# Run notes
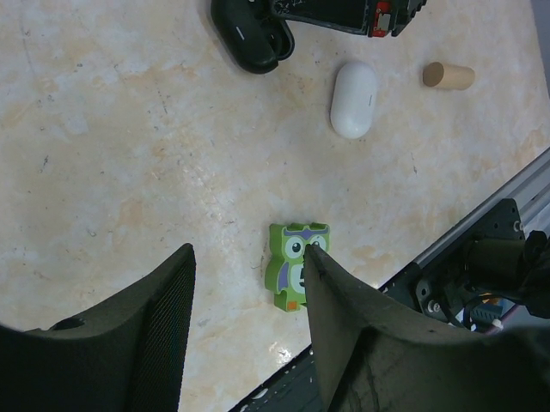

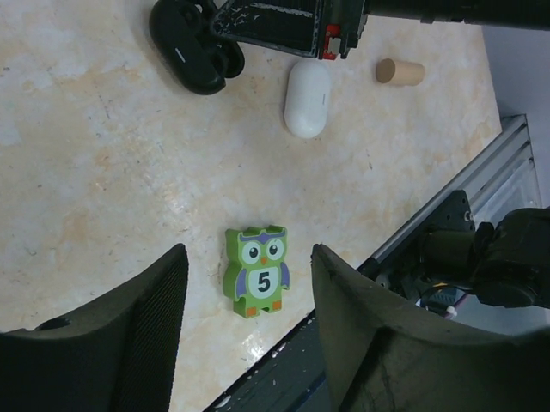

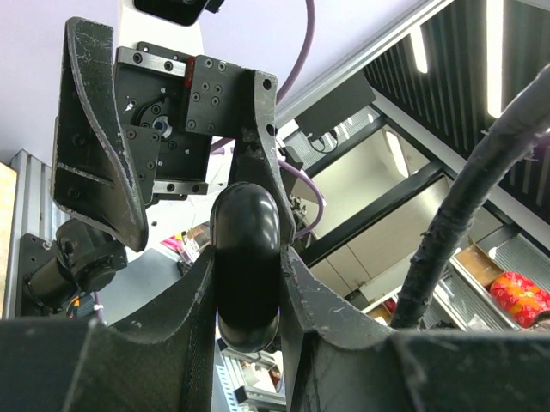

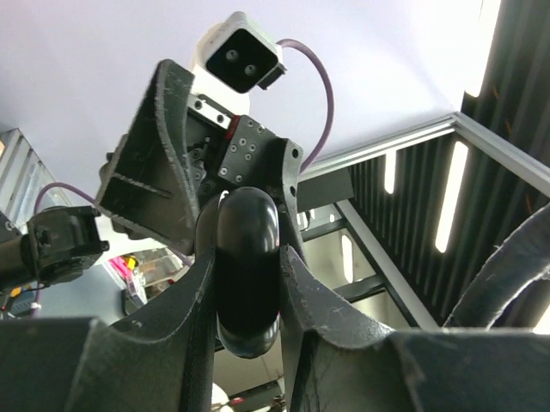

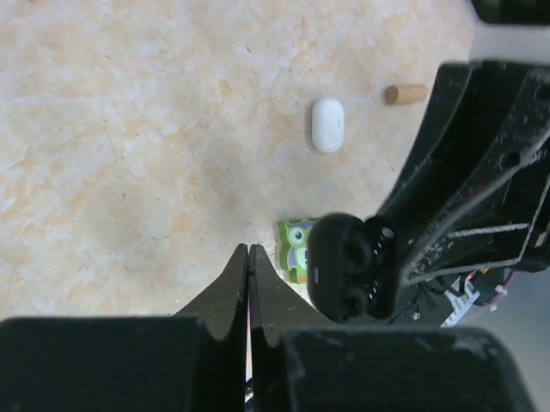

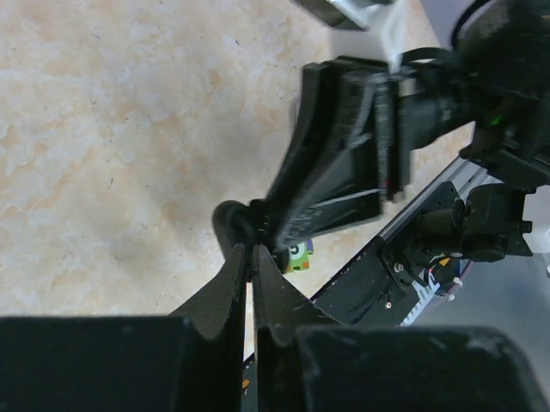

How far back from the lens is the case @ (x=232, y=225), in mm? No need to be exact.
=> 249 mm
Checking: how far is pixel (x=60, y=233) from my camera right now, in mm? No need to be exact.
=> 315 mm
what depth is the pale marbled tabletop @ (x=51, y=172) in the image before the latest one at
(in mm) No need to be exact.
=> 334 mm
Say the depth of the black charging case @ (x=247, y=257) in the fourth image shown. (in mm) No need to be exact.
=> 129 mm
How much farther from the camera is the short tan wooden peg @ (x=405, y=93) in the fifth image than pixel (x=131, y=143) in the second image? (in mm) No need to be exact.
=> 242 mm
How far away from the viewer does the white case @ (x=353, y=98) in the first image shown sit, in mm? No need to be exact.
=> 318 mm
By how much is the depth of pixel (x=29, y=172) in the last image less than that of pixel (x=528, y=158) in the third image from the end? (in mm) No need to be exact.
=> 511 mm
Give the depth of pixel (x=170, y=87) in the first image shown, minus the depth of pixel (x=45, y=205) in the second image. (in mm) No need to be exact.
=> 40 mm
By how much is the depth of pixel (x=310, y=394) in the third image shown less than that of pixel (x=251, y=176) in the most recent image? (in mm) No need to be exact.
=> 352 mm
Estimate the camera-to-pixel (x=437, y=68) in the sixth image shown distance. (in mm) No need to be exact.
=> 269 mm
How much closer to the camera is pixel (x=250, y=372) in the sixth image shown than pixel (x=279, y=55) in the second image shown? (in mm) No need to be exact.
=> 258 mm
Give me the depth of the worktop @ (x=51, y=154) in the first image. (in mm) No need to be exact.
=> 222 mm
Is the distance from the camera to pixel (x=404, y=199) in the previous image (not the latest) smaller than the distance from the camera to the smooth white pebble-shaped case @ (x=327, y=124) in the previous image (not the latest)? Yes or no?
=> yes
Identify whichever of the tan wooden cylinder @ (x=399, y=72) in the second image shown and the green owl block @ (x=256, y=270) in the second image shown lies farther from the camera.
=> the tan wooden cylinder
